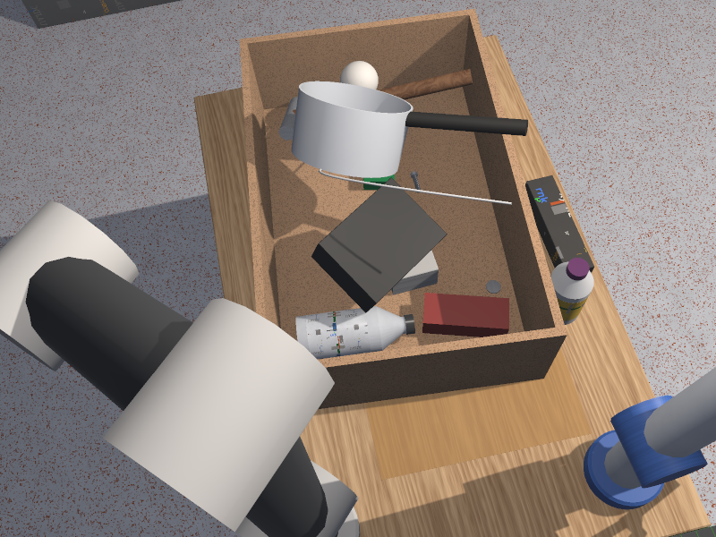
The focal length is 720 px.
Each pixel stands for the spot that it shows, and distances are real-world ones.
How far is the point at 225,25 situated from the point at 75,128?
657 mm

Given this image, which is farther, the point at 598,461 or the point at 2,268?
the point at 598,461

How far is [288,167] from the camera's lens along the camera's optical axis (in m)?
1.281

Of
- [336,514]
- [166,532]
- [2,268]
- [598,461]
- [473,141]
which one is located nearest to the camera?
[2,268]

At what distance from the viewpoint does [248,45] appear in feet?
3.947

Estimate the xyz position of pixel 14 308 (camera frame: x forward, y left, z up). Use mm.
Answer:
(570, 273, -32)

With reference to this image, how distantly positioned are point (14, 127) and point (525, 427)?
2.121 meters

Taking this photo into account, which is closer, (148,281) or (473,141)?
(473,141)

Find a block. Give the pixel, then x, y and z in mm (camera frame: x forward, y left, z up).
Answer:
(465, 315), at (1086, -163, -71)

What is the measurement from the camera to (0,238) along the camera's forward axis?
2241mm

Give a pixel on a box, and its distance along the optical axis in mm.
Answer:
(378, 244), 1022 mm

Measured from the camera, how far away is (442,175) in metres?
1.255

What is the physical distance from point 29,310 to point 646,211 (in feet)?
6.452

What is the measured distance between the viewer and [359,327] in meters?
1.055

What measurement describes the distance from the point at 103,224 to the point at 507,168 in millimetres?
1550

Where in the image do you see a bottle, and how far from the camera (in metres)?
(572, 287), 1.025 metres

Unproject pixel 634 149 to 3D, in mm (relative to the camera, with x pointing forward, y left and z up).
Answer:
(2274, -875, 376)

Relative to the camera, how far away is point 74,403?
1975mm

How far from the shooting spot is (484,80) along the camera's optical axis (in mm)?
1153

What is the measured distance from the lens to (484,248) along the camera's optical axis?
118.3 centimetres
